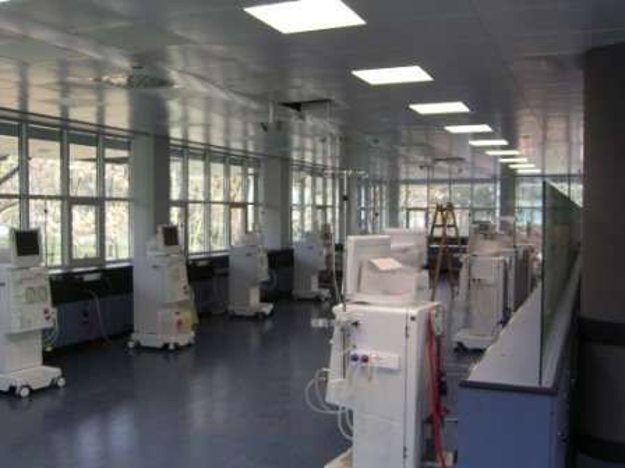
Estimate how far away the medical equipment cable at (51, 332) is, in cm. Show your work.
Edge pixels: (57, 319), (44, 350)
Physical span ≈ 32.4 cm
Apparent span = √((57 − 44)² + (350 − 319)²) = 34 px
Focal length ≈ 650 px
Depth = focal length × physical span ÷ apparent span = 650 × 32.4 ÷ 34 = 619.4 cm
